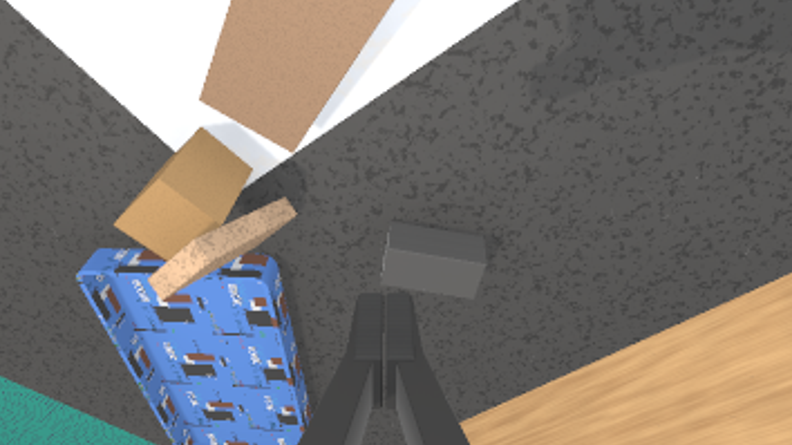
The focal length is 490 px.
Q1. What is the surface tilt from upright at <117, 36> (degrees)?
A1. 90

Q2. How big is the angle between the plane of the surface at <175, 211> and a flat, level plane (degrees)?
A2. 0

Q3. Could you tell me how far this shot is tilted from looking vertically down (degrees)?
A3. 39

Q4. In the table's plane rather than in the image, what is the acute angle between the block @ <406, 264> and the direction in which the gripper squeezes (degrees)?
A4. 8

